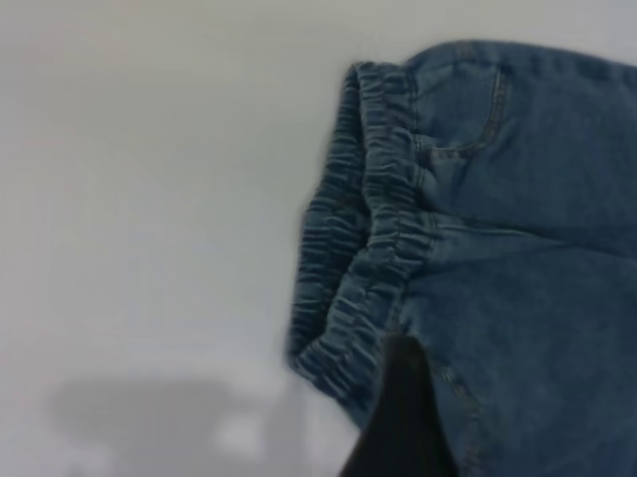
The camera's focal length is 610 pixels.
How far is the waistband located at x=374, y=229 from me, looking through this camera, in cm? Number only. 39.1
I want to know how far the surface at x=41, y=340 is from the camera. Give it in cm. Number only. 36.0
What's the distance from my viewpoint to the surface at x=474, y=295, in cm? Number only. 42.0
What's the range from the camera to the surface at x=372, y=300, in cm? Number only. 39.0
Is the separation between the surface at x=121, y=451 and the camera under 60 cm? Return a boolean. true
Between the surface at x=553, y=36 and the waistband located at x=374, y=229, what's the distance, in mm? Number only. 266
